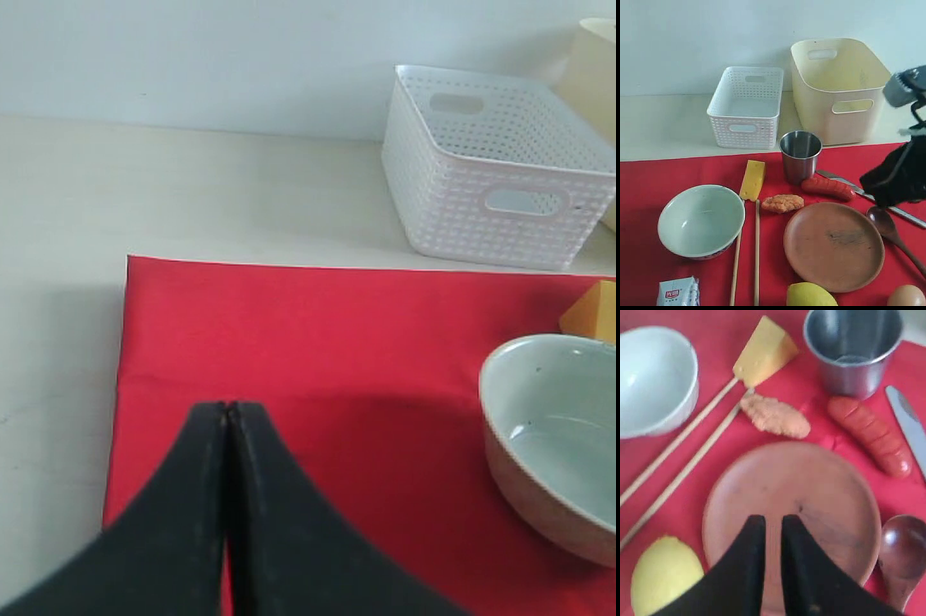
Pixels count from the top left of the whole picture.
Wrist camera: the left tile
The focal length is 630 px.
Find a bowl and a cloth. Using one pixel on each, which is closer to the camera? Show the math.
Bowl: pixel (568, 443), depth: about 32.8 cm
Cloth: pixel (332, 334), depth: about 38.5 cm
Comparison: 32.8 < 38.5
Closer: bowl
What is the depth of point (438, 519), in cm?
29.5
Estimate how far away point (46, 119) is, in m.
0.654
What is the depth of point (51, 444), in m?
0.324
